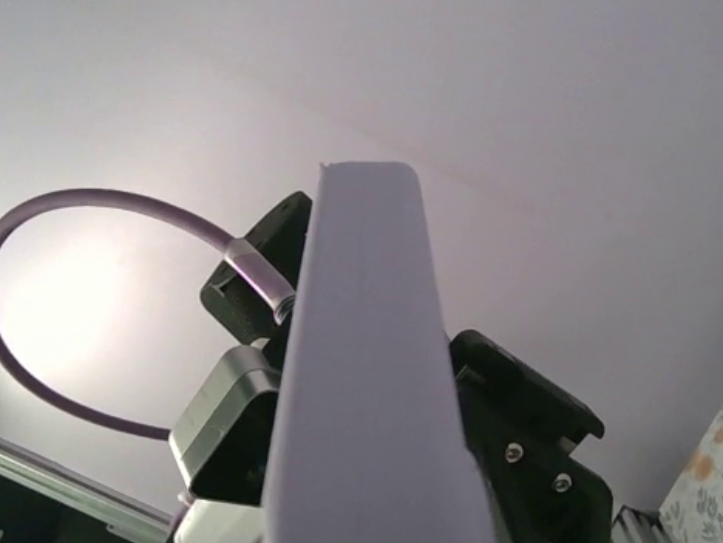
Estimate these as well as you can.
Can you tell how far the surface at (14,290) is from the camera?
83.9cm
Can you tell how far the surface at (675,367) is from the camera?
76.5cm
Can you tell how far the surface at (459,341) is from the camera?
22.1cm
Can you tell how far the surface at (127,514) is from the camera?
88.2cm
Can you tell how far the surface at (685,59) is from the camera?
70.8cm
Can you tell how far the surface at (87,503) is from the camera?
88.3cm
